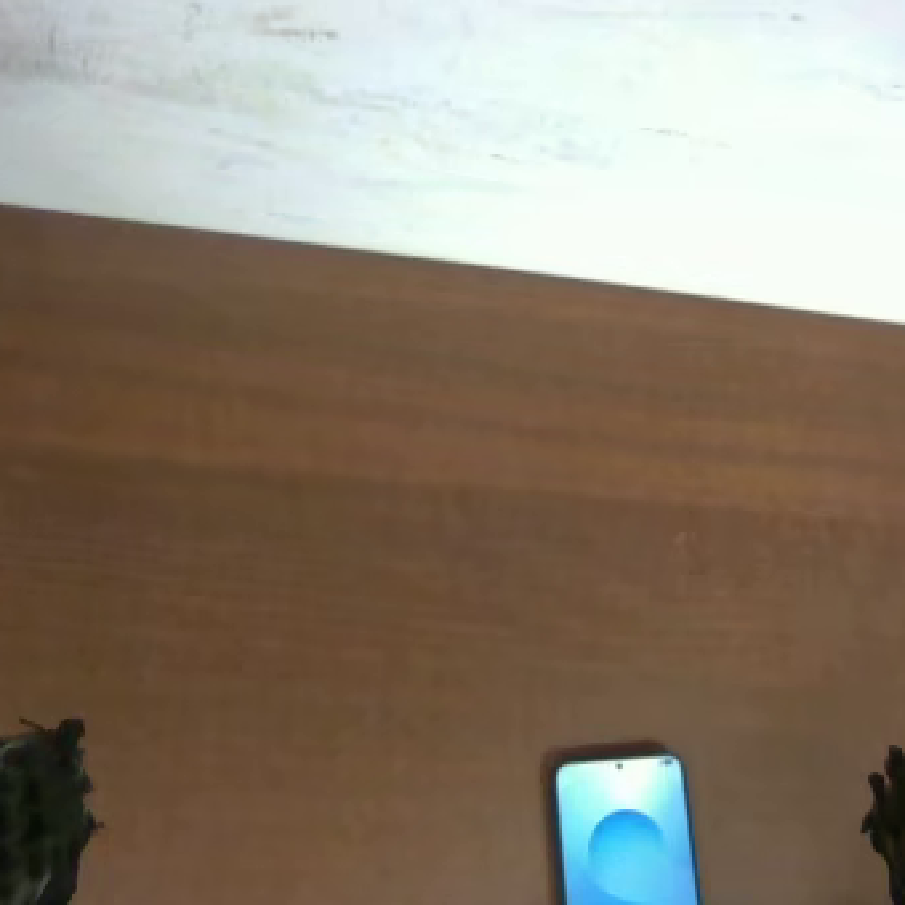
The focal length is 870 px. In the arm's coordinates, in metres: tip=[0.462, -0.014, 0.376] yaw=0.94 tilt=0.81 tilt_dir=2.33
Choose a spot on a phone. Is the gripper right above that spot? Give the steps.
Phone: pixel (618, 797)
Where the gripper would land: (353, 785)
Error right in the image ≈ 0.144 m
Error up in the image ≈ -0.005 m
Image right, in the arm's axes = (cos(yaw), sin(yaw)) = (cos(0.94), sin(0.94)) = (0.590, 0.808)
Image up, in the arm's axes = (-sin(yaw), cos(yaw)) = (-0.808, 0.590)
Move = error right × image right + error up × image up = 0.144 × (0.590, 0.808) + (-0.005) × (-0.808, 0.590) = (0.089, 0.113) m
New position = tip + move = (0.462, -0.014) + (0.089, 0.113) = (0.551, 0.099) m
Distance to move = √(0.089² + 0.113²) = 0.144 m
Lined up (within 0.02 m)? 0.144 ≥ 0.02, so no
